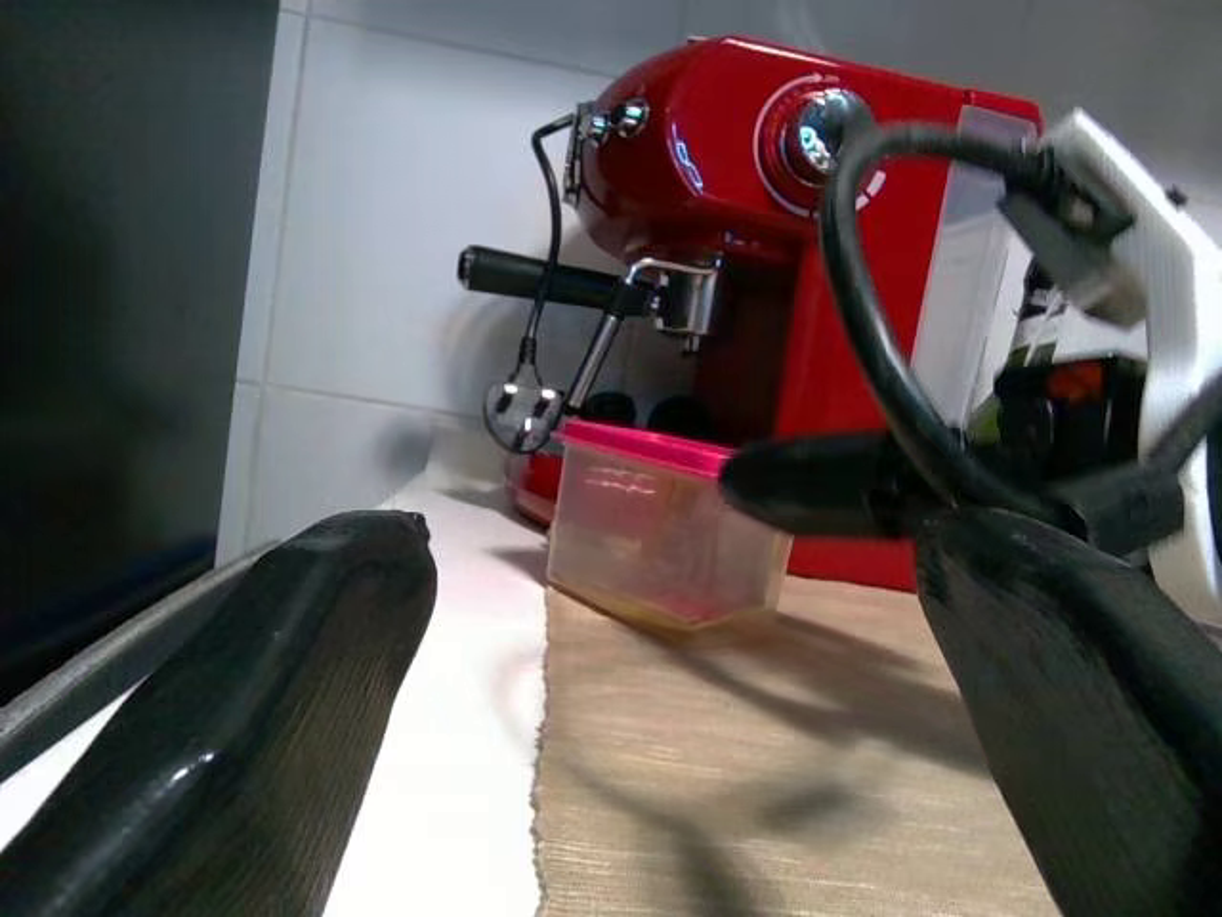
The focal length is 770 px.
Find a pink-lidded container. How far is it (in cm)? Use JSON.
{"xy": [652, 545], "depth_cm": 30.4}
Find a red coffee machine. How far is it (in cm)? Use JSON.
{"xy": [701, 157], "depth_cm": 40.7}
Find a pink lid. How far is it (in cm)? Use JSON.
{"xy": [676, 453], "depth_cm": 29.9}
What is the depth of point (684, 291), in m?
0.489
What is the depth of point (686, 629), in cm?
28.8
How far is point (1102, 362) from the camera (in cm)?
16.8
